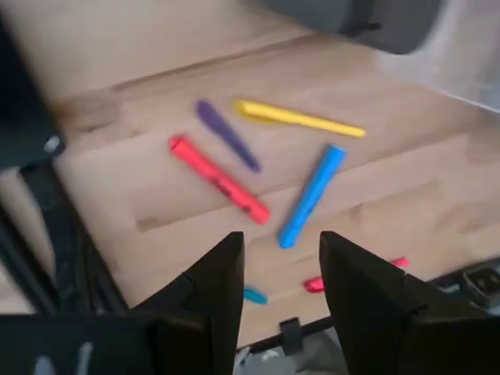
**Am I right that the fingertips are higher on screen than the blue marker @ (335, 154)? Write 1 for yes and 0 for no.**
0.

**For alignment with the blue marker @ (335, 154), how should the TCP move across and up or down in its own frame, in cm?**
It's 7.0 cm to the right and 2.4 cm down in the gripper's frame.

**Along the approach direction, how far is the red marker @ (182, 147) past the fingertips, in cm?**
20.2 cm along the approach axis.

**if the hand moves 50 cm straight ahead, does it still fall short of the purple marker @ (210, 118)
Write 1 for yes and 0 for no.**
0

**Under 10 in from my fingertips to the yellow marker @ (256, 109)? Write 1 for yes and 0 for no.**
1

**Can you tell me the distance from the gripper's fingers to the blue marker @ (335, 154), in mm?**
Around 239 mm to the blue marker @ (335, 154).

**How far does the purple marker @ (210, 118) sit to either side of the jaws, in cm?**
4.9 cm to the left, approximately.

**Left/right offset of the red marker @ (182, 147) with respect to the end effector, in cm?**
7.5 cm to the left, roughly.

